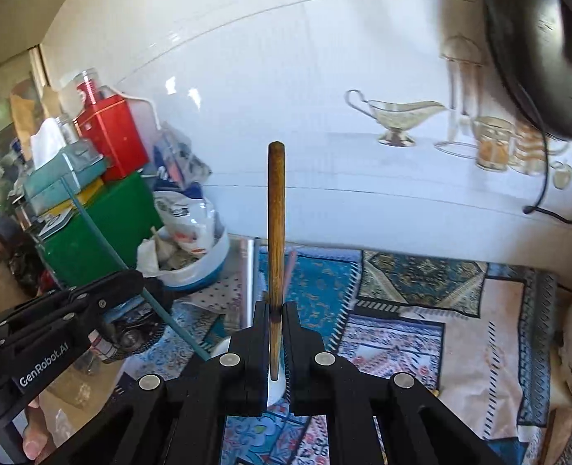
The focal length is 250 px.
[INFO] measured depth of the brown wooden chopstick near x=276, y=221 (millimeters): 92
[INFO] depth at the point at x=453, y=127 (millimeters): 257
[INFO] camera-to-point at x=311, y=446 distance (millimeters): 245
